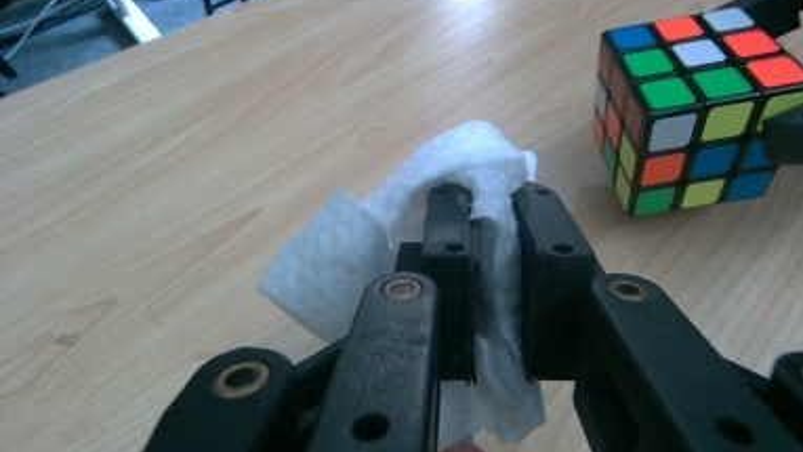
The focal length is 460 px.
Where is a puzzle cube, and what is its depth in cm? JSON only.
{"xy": [696, 76], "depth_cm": 16.0}
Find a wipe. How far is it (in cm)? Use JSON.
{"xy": [339, 253], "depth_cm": 10.0}
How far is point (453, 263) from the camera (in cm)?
7.7
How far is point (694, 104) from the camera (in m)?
0.152
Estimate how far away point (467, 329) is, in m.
0.080
